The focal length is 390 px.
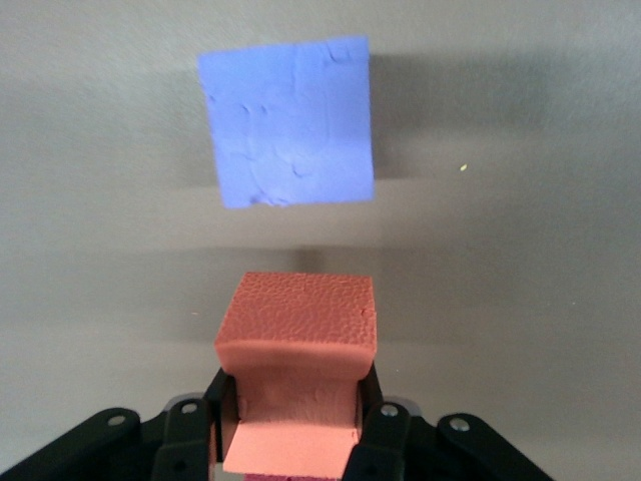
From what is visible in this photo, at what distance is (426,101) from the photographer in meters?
0.194

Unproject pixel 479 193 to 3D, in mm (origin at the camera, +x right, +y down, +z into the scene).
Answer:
(84, -28, 210)

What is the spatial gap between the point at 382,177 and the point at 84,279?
19.4cm

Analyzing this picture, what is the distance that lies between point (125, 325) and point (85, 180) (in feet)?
0.317

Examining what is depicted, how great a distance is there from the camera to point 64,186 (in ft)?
0.724

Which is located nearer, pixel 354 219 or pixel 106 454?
pixel 106 454

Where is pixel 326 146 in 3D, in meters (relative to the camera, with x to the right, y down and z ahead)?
(0.001, -0.037, 0.148)

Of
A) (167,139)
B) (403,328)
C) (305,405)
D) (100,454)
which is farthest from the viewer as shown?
(403,328)

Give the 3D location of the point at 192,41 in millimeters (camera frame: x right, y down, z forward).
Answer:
(-64, -100, 189)

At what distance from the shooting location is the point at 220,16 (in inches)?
7.24

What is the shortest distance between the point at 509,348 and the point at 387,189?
0.132 meters

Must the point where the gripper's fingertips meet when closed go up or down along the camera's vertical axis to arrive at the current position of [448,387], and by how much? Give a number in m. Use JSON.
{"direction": "down", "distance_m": 0.034}

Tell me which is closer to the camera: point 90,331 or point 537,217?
point 537,217

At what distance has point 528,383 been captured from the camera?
0.839 feet

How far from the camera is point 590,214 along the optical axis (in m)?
0.211

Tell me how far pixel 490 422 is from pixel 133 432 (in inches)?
9.71

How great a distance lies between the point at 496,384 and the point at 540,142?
0.516 ft

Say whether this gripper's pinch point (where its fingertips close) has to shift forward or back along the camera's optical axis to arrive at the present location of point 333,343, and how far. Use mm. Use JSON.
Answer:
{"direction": "back", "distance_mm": 26}

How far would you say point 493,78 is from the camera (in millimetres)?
188

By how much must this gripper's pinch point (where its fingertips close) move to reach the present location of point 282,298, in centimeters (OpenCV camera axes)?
(-0.7, -4.0, 0.0)

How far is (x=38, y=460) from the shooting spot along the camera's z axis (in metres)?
0.091

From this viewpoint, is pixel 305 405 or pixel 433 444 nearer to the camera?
pixel 433 444

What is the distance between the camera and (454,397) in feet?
0.865

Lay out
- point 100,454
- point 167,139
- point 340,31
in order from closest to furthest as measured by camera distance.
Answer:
point 100,454 → point 340,31 → point 167,139

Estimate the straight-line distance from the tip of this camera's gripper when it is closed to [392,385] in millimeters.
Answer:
118

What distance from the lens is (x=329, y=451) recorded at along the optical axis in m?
0.153

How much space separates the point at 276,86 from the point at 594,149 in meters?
0.167
